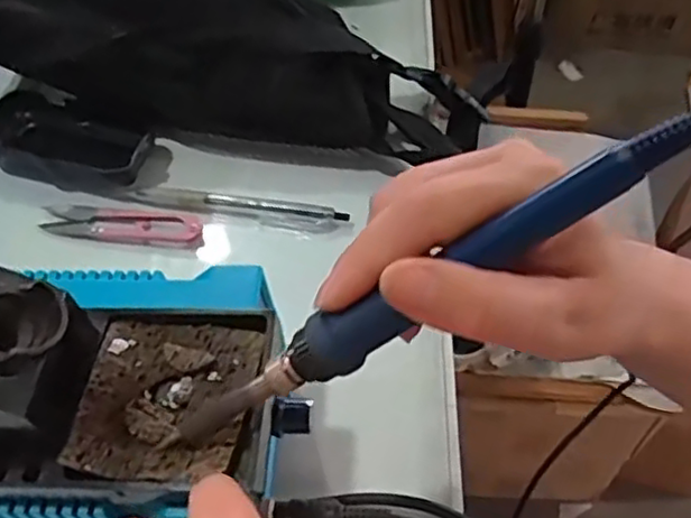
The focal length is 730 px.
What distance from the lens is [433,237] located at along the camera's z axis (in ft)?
0.71

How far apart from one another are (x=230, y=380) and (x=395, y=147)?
238mm

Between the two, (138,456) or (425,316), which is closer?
(425,316)

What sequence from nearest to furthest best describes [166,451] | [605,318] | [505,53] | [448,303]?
[448,303] → [605,318] → [166,451] → [505,53]

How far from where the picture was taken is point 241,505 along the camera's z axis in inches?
8.49

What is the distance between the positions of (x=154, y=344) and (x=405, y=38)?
373 mm

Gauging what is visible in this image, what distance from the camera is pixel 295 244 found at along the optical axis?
1.504ft

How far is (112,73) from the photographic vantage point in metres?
0.47

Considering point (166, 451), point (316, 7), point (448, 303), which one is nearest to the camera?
point (448, 303)

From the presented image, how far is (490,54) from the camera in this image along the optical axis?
152.0 centimetres

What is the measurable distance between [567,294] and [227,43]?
0.30 meters

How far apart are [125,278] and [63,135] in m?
0.20

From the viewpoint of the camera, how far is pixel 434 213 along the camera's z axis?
217 millimetres

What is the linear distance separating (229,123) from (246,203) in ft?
0.19

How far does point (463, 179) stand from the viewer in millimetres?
222

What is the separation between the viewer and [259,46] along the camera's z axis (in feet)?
1.44

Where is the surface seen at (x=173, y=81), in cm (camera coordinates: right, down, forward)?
(-10.8, -11.2, 46.5)

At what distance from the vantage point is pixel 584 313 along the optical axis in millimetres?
224

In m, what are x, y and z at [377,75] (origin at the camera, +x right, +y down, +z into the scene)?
(0.021, -0.118, 0.470)

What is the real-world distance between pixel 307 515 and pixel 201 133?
0.889 feet

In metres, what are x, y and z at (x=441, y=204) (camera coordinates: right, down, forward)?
(0.029, -0.016, 0.217)

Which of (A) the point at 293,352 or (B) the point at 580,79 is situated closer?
(A) the point at 293,352
